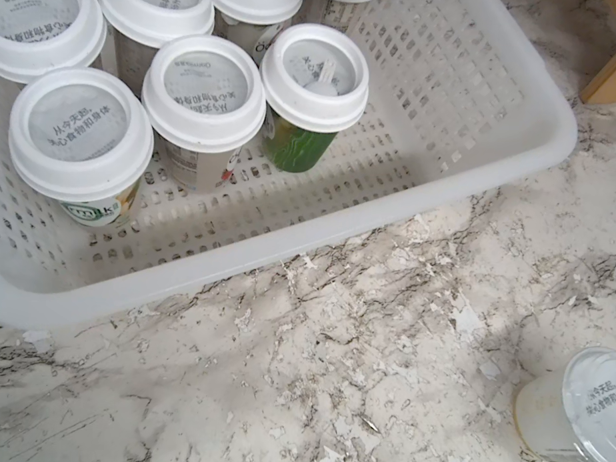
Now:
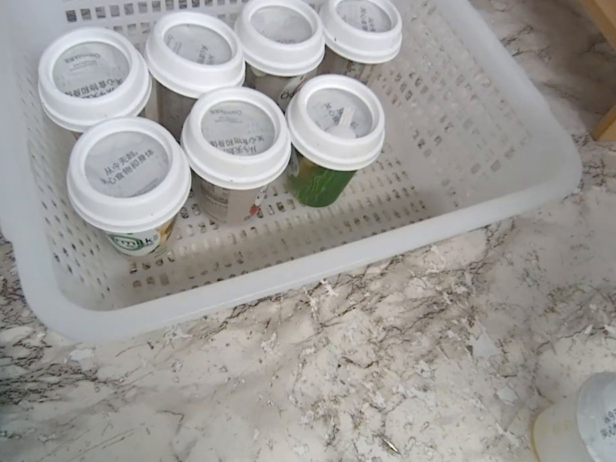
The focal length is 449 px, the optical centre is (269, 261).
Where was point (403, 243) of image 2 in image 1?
[388, 213]
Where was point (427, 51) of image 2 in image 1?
[414, 2]
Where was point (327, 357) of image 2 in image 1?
[304, 334]
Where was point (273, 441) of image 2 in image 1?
[247, 423]
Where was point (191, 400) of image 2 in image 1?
[158, 382]
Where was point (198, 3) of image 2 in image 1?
out of view
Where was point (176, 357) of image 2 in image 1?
[142, 336]
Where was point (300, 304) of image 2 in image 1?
[276, 277]
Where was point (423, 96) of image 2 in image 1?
[408, 51]
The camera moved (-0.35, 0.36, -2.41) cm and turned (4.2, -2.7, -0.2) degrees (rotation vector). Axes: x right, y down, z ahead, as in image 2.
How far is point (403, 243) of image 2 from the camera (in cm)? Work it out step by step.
In image 1: (388, 213)
Lens distortion: small
With the camera's turn undone = (388, 213) rotated by (-4.2, 2.7, 0.2) degrees = (410, 246)
Disparity in x = 410 - 403 = 7 px, too small to triangulate
Depth ≈ 24.7 cm
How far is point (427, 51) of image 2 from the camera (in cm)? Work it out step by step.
In image 1: (414, 2)
Lens distortion: small, but non-square pixels can throw off triangulation
Depth ≈ 36.6 cm
